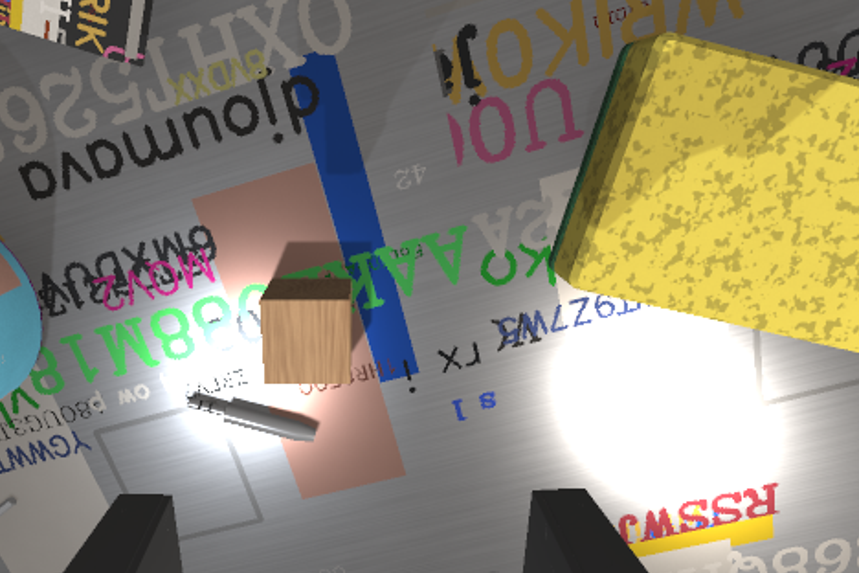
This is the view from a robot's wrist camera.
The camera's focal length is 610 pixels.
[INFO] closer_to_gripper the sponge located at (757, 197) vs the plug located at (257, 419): The plug
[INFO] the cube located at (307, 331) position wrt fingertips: 1 inch to the left, 0 inches up, 4 inches forward
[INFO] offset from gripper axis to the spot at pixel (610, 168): 3 inches to the right, 2 inches up
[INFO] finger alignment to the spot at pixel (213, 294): 2 inches to the left, 0 inches up
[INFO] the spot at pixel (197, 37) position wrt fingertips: 2 inches to the left, 3 inches up, 5 inches forward
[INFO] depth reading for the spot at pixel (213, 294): 8 inches
